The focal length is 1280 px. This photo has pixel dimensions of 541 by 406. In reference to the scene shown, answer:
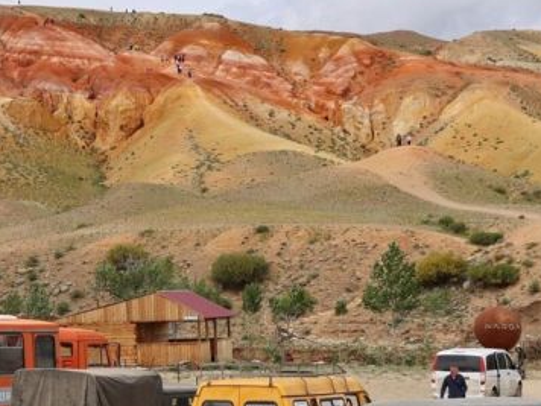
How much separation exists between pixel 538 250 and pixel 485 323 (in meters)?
23.5

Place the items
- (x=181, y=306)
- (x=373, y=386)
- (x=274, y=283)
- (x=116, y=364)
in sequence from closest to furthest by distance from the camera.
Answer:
(x=116, y=364), (x=373, y=386), (x=181, y=306), (x=274, y=283)

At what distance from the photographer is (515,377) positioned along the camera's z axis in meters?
35.0

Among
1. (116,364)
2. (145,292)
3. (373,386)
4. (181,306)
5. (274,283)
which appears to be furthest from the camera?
(274,283)

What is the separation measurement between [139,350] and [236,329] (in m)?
20.4

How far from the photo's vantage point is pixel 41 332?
2289 cm

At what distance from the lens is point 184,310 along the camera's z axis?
50.1 metres

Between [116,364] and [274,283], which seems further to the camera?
[274,283]

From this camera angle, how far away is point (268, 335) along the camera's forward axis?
219ft

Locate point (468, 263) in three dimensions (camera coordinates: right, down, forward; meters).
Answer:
(11.59, 3.56, 74.69)

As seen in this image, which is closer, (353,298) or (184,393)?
(184,393)

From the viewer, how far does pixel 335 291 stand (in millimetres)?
75538

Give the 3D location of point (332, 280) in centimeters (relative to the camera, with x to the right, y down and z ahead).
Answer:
(371, 467, 7702)

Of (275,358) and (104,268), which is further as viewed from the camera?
(104,268)

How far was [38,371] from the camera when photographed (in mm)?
19882

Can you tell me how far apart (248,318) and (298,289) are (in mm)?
3367

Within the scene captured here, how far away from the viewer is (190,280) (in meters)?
78.3

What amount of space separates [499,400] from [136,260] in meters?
62.3

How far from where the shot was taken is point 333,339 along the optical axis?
2562 inches

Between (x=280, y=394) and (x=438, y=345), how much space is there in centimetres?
4391

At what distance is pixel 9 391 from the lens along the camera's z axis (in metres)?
21.8

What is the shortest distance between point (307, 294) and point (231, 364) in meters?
24.6

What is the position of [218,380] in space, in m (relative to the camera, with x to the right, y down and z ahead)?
(-0.74, 2.51, 18.04)
